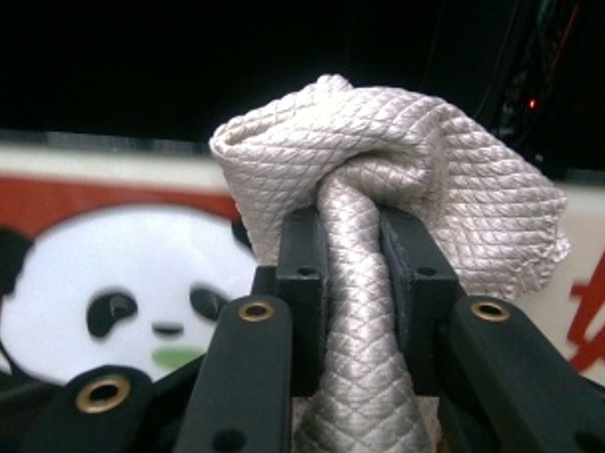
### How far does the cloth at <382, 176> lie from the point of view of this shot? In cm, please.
9.1 centimetres.

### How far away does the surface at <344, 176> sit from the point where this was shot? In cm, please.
9.2 centimetres.

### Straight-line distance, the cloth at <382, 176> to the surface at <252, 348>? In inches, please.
1.9 inches.

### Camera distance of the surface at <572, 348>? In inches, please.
4.9 inches.

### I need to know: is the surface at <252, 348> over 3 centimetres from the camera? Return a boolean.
True

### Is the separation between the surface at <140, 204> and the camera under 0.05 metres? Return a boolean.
False

